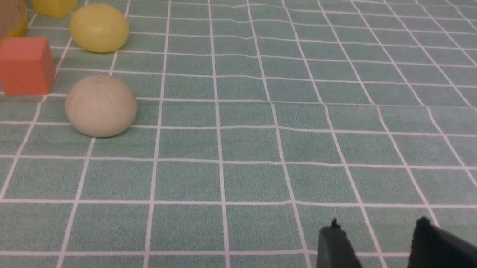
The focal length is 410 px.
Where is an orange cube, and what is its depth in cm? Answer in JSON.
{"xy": [24, 60], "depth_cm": 32.9}
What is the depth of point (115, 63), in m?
0.398
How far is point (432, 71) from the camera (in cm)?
41.9
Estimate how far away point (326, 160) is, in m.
0.312
